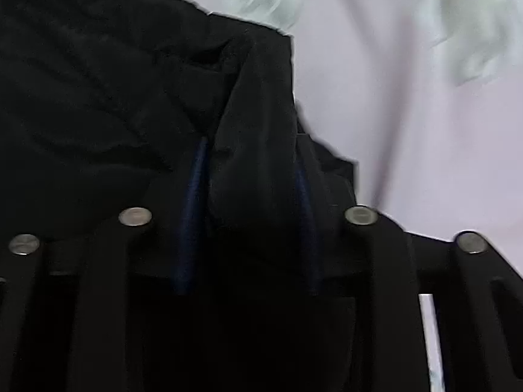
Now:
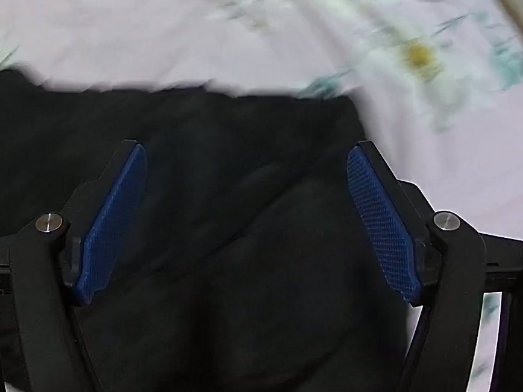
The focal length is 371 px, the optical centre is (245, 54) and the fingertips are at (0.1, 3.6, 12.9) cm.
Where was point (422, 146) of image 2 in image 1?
[430, 98]
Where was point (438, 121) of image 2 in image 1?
[464, 64]
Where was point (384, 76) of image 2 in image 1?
out of view
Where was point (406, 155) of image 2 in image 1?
[405, 109]
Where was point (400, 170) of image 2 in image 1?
[383, 133]
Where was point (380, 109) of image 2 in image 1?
[368, 19]
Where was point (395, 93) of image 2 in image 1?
out of view
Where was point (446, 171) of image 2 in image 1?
[464, 151]
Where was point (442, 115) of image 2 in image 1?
[470, 56]
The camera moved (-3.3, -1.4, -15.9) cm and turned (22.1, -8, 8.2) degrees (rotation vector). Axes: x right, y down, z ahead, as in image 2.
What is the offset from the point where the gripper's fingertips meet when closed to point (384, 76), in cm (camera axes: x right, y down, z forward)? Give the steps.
In image 1: out of view, so can't triangulate
Estimated depth ≈ 35.9 cm
Right of the camera ≈ 14.2 cm
Down from the camera ≈ 2.3 cm
Offset = (right, down, depth) − fingertips = (14.2, 2.3, 35.9) − (0.1, 3.6, 12.9) = (14.1, -1.3, 23.0) cm
Would the fingertips close on that exact spot? no
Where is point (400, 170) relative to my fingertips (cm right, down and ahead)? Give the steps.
In image 1: (383, 133)
Lens distortion: too large to triangulate
Estimated depth ≈ 29.5 cm
Right of the camera ≈ 13.6 cm
Down from the camera ≈ 10.3 cm
Offset = (right, down, depth) − fingertips = (13.6, 10.3, 29.5) − (0.1, 3.6, 12.9) = (13.5, 6.7, 16.6) cm
Would the fingertips close on that exact spot? no
